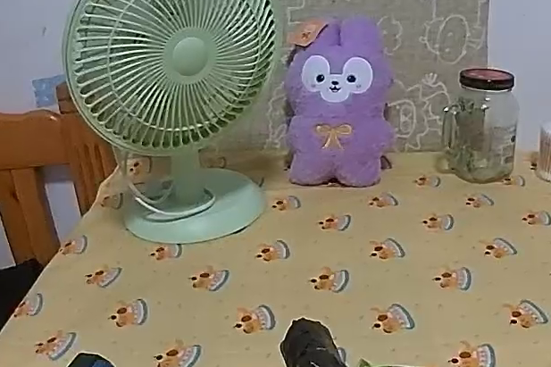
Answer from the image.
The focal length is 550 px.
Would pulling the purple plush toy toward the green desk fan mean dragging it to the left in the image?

yes

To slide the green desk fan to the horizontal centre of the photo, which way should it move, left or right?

right

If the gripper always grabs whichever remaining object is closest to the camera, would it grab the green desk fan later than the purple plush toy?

no

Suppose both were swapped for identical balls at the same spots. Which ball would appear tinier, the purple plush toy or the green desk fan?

the purple plush toy

